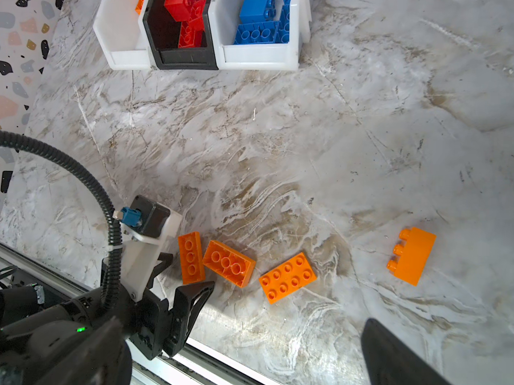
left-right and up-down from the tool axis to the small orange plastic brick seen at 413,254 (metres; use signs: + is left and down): [-0.16, +0.06]
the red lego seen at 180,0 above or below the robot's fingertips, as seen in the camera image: above
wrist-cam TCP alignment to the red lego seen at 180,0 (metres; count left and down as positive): [+0.09, -0.17]
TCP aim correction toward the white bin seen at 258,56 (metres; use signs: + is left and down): [-0.03, -0.09]
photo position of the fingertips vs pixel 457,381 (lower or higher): higher
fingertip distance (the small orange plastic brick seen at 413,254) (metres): 0.21
